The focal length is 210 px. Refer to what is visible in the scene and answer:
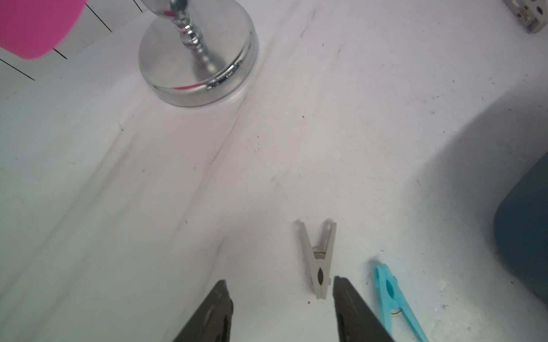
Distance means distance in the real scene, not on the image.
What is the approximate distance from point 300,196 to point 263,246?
53mm

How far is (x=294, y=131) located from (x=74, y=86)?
0.970 ft

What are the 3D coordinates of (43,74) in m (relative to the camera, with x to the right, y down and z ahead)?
(-0.317, -0.124, 0.284)

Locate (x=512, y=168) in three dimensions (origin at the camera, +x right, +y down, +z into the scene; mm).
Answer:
(203, -3, 174)

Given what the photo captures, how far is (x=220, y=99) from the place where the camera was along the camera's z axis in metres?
0.23

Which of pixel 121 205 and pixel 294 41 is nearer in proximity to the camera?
pixel 121 205

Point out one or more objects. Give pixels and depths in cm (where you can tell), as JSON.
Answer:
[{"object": "grey clothespin", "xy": [319, 259], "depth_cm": 17.0}, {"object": "chrome glass rack", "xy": [196, 58]}]

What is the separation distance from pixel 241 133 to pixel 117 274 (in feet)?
0.56

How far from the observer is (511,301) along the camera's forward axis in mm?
149

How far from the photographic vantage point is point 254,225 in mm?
188

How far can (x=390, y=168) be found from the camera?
0.19 metres

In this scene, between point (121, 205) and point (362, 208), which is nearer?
point (362, 208)

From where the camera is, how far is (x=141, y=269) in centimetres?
19.0

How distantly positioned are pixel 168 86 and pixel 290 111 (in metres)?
0.14

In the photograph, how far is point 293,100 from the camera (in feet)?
0.73

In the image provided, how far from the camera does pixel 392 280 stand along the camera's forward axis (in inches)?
6.15

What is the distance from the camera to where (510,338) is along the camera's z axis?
0.470ft

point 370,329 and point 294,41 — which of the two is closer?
point 370,329
